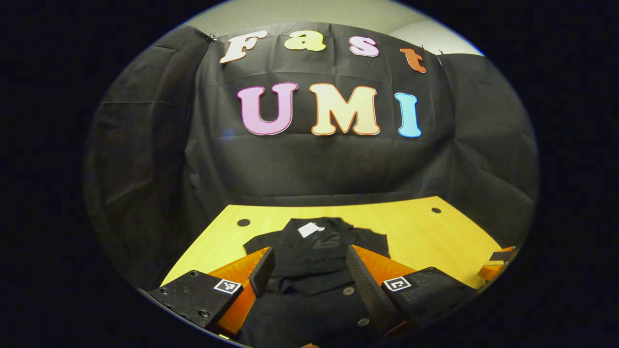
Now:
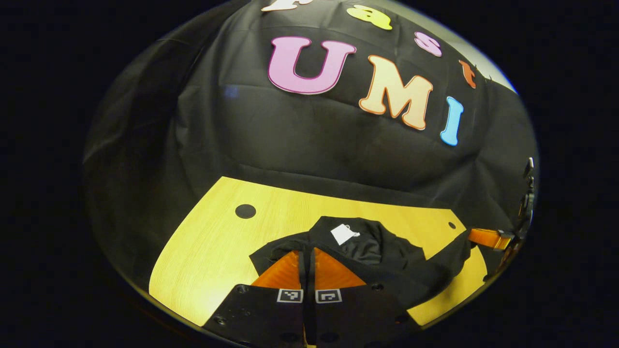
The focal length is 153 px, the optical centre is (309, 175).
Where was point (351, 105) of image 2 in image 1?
[308, 133]
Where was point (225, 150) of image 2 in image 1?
[228, 186]
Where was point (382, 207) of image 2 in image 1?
[354, 207]
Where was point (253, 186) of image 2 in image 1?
[250, 208]
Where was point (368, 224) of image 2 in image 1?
[330, 221]
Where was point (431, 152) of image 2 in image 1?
[395, 150]
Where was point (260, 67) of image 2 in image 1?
[236, 118]
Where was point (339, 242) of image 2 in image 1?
[303, 236]
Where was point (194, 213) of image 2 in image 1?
[210, 227]
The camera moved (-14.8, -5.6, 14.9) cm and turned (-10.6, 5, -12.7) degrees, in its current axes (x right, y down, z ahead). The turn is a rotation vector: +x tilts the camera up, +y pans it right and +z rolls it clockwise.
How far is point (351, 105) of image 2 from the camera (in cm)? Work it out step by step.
In image 1: (308, 133)
Lens distortion: too large to triangulate
Depth by eye: about 47.5 cm
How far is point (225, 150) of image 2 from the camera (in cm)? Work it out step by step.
In image 1: (228, 186)
Lens distortion: too large to triangulate
Depth by eye: about 58.1 cm
